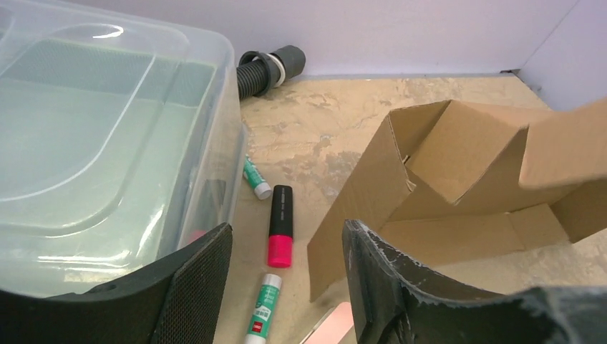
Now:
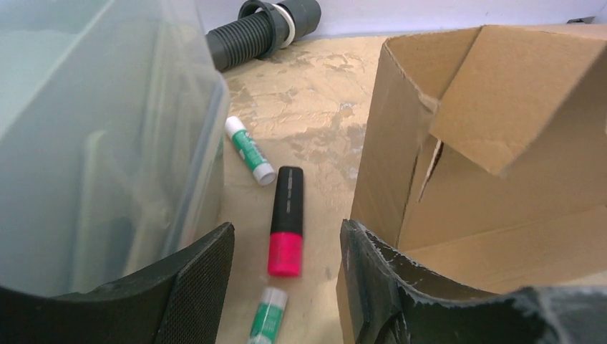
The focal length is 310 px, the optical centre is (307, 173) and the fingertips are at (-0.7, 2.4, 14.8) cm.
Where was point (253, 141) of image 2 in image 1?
[253, 165]
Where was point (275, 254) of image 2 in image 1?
[273, 251]
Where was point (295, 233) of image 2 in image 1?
[288, 236]
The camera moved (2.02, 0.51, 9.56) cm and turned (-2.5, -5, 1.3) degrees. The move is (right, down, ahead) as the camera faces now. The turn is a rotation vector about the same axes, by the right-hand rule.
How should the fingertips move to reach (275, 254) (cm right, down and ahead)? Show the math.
Match in image 1: (273, 251)
Lens distortion: small
Corrected for the turn = (273, 251) rotated by (2.5, 5, -1.3) degrees = (302, 237)
Parallax in x = 302 - 275 = 27 px
Pixels from centre = 302 - 307 = -5 px
Depth = (focal length · move right - pixels from centre · move ahead) / parallax = (310 · 2.02 - (-5) · 9.56) / 27 = (626.2 - (-47.8)) / 27 = 674 / 27 = 25.0 cm
Right of the camera = (x - centre x) · depth / focal length = (275 - 307) · 25.0 / 310 = -2.6 cm
Down from the camera = (y - centre y) · depth / focal length = (254 - 173) · 25.0 / 310 = 6.5 cm
From the fingertips = (right, down, depth) - fingertips = (-2.6, 6.5, 25.0) - (-0.7, 2.4, 14.8) = (-1.9, 4.1, 10.2) cm
Would closing now pinch that exact spot? no
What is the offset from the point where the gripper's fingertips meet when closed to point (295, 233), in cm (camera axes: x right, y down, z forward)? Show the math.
Match in image 1: (288, 236)
Lens distortion: small
Corrected for the turn = (288, 236) rotated by (2.5, 5, -1.3) degrees = (316, 222)
Parallax in x = 316 - 295 = 21 px
Pixels from centre = 316 - 307 = 9 px
Depth = (focal length · move right - pixels from centre · move ahead) / parallax = (310 · 2.02 - 9 · 9.56) / 21 = (626.2 - 86.04) / 21 = 540.16 / 21 = 25.7 cm
Right of the camera = (x - centre x) · depth / focal length = (295 - 307) · 25.7 / 310 = -1.0 cm
Down from the camera = (y - centre y) · depth / focal length = (233 - 173) · 25.7 / 310 = 5.0 cm
From the fingertips = (right, down, depth) - fingertips = (-1.0, 5.0, 25.7) - (-0.7, 2.4, 14.8) = (-0.3, 2.6, 10.9) cm
Would closing now pinch that exact spot? no
